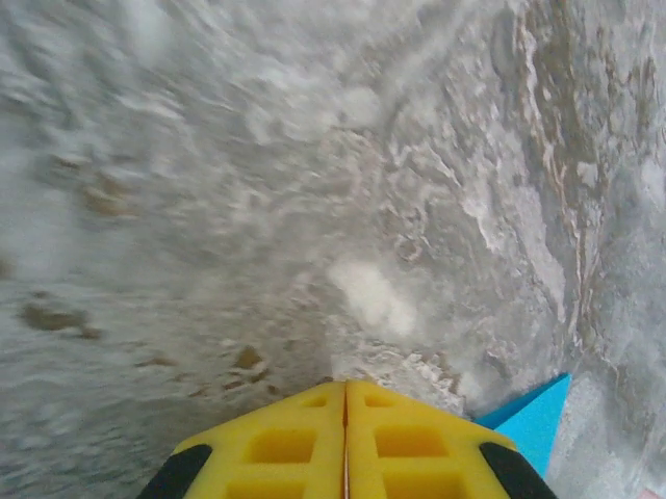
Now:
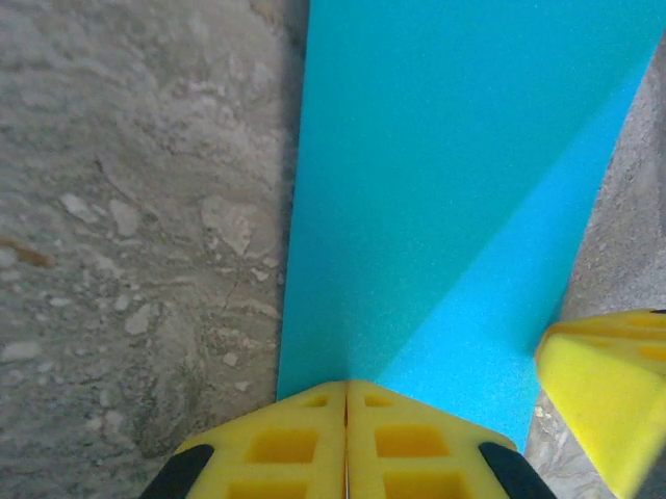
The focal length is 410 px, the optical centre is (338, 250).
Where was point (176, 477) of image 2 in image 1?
on the gripper
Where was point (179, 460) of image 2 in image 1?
on the gripper
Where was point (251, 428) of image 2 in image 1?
on the gripper
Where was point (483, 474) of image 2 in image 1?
on the gripper
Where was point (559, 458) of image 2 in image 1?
out of view
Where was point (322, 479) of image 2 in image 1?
on the gripper
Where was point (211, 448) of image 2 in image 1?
on the gripper
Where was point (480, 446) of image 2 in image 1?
on the gripper
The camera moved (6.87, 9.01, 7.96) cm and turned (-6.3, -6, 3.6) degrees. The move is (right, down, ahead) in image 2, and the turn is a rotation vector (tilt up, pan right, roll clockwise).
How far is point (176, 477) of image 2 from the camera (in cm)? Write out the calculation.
Same point in image 1: it moves with the camera, so can't triangulate
Estimated depth ≈ 5.5 cm
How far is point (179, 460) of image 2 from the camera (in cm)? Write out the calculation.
Same point in image 1: it moves with the camera, so can't triangulate
Estimated depth ≈ 6.0 cm
